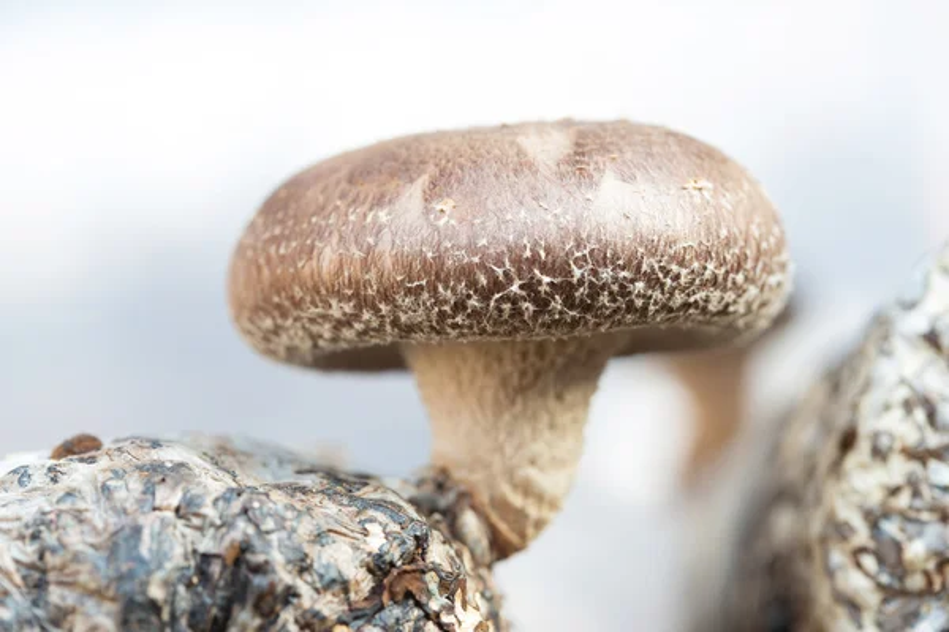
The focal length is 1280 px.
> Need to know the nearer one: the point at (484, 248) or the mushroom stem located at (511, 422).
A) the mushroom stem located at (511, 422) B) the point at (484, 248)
B) the point at (484, 248)
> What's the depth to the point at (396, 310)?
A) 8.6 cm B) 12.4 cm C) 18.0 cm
B) 12.4 cm
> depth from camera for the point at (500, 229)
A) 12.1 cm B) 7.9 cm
A) 12.1 cm
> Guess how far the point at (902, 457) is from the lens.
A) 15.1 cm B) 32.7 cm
A) 15.1 cm
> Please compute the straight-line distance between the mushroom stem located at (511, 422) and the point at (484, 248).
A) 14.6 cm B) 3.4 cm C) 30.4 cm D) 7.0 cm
B) 3.4 cm
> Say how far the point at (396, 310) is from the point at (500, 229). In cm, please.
1.3 cm
